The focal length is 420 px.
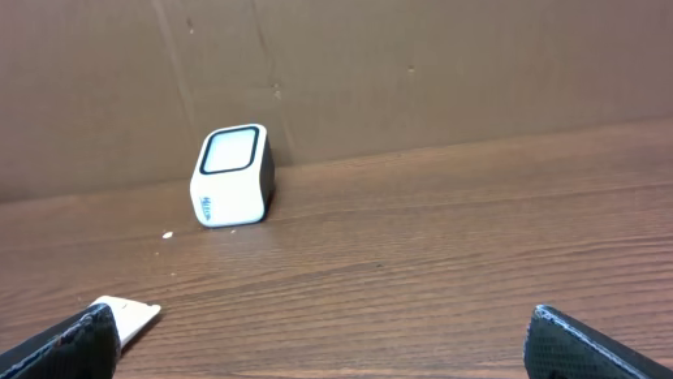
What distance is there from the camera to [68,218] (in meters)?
0.64

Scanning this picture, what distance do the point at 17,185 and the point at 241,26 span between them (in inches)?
20.70

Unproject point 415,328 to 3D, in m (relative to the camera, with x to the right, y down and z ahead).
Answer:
(0.061, 0.108, 0.335)

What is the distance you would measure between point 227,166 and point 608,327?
414 millimetres

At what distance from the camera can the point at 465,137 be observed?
62.4cm

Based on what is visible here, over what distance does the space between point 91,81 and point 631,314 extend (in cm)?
72.5

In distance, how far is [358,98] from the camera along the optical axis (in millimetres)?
611

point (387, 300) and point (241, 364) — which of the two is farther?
point (387, 300)

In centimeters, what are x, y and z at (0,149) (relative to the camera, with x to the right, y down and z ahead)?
(-59.1, -7.1, 70.9)

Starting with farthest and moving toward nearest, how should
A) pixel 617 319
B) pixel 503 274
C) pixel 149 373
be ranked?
pixel 503 274 → pixel 149 373 → pixel 617 319

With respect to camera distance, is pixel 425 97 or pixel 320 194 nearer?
pixel 320 194

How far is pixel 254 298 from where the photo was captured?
399 millimetres

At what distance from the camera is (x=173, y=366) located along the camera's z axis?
13.40 inches

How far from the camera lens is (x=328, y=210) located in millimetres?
523

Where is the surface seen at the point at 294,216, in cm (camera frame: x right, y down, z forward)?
(-5.2, 3.3, 52.1)

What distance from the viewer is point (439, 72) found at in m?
0.58

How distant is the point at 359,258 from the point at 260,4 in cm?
37.2

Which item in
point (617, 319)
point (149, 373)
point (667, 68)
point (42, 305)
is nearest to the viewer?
point (617, 319)

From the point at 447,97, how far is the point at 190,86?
37.9 centimetres

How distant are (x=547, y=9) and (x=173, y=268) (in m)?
0.56

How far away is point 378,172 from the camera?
23.29 inches

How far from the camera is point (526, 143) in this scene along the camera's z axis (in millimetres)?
589

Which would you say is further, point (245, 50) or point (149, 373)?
point (245, 50)
